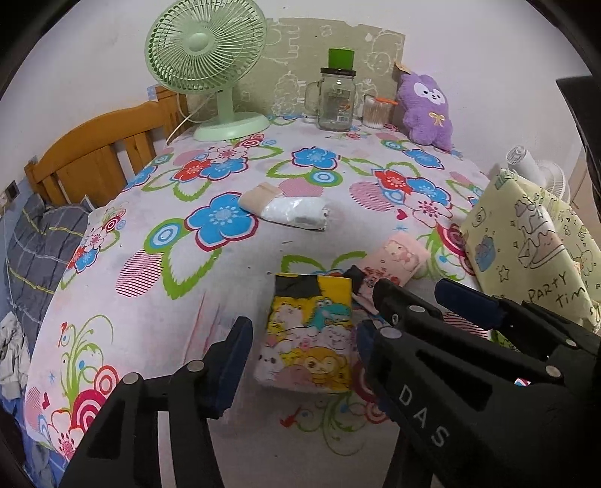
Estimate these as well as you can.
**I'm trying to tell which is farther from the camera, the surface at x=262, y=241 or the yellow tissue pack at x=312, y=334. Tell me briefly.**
The surface at x=262, y=241.

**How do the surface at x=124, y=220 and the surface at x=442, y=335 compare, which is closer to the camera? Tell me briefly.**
The nearer one is the surface at x=442, y=335.

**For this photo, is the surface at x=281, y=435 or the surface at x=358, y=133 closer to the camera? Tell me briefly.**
The surface at x=281, y=435 is closer.

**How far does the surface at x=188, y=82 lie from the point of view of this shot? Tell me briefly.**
264 millimetres from the camera.

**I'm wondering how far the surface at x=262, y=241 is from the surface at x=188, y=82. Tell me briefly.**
About 332 millimetres apart.

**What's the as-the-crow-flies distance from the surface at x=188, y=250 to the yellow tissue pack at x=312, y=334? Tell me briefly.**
Approximately 142 millimetres.

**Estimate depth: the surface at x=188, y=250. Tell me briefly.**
Estimated at 196 millimetres.

